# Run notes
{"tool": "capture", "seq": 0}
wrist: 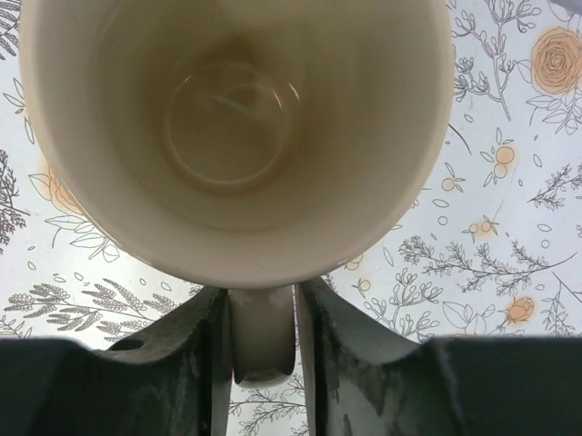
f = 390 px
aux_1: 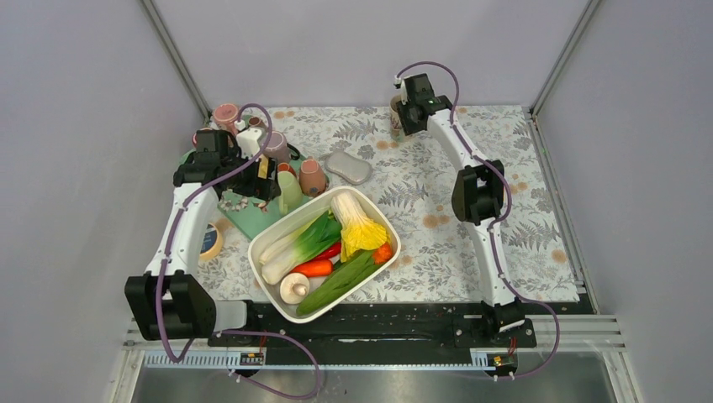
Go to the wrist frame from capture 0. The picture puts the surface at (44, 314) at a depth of eight inches.
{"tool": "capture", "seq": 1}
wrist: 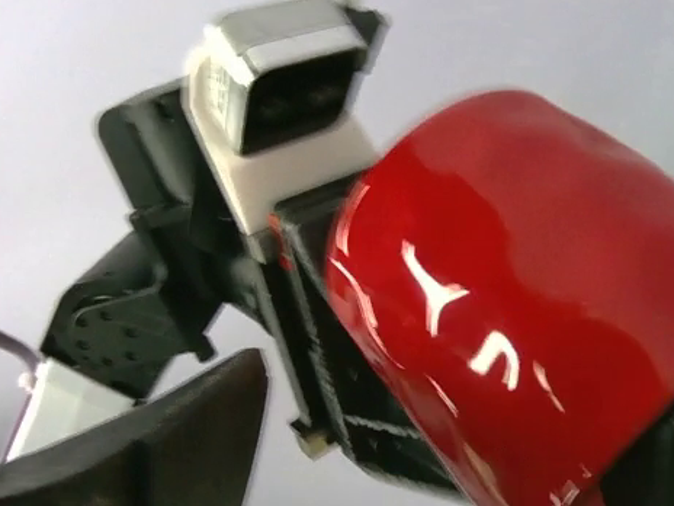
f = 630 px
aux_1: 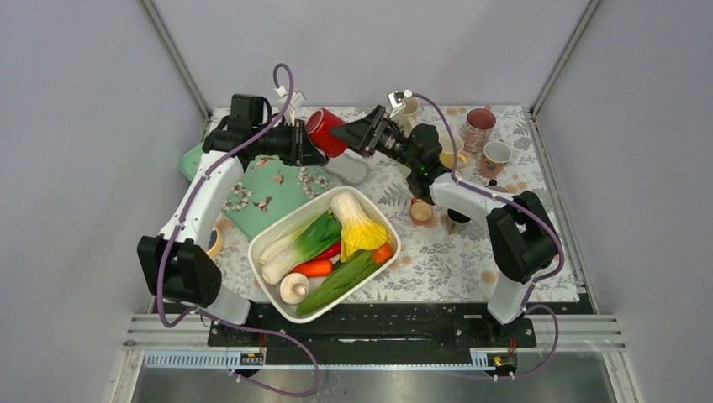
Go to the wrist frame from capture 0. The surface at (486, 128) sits ten inches from the camera.
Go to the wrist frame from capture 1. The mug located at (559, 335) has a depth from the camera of four inches.
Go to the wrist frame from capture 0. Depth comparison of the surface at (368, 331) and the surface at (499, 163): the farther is the surface at (499, 163).
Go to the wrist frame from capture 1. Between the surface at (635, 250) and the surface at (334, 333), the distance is five inches.
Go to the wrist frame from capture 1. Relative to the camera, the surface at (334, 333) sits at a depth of eight inches.
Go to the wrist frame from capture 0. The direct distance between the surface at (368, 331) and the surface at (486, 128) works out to eight inches.
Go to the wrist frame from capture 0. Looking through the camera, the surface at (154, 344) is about three inches away.
